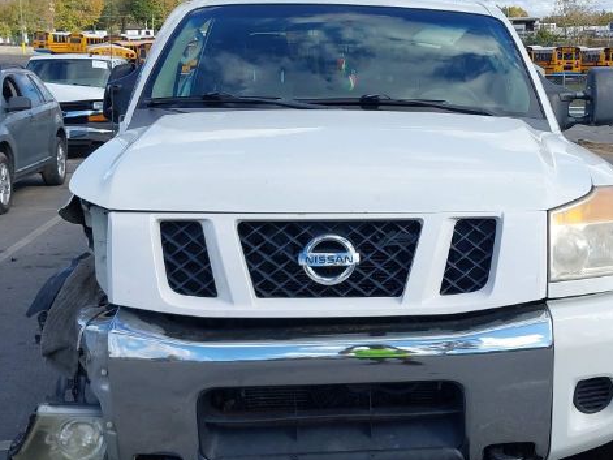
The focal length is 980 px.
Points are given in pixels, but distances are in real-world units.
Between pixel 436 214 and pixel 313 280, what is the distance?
16.2 inches

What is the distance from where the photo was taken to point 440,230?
286 centimetres

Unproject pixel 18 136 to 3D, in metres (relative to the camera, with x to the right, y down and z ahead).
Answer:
(-3.40, -1.12, 12.00)

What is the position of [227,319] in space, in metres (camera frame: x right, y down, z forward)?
(-0.23, 0.26, 2.90)

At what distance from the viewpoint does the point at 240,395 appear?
9.53 feet

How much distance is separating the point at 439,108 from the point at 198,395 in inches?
71.0

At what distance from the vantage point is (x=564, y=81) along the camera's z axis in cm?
3580

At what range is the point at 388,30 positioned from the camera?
455cm

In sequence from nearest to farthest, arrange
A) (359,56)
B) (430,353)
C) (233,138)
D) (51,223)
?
(430,353) < (233,138) < (359,56) < (51,223)

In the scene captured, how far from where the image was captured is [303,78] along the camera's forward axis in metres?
4.25

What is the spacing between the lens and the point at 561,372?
2825 millimetres

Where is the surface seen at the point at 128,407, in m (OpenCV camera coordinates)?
(-0.50, 0.50, 2.82)

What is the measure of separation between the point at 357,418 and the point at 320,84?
1791 millimetres

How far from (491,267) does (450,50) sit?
6.02 feet

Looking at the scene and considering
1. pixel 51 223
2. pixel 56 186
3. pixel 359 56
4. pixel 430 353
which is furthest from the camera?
pixel 56 186

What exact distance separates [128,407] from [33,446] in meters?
0.62

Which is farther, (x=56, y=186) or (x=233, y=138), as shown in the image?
(x=56, y=186)

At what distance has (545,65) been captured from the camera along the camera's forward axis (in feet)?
197

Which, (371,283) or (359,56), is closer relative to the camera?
(371,283)

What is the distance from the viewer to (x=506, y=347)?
9.13 ft

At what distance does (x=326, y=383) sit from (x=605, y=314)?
0.88m

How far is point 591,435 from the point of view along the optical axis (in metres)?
2.95

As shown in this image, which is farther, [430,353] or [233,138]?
[233,138]
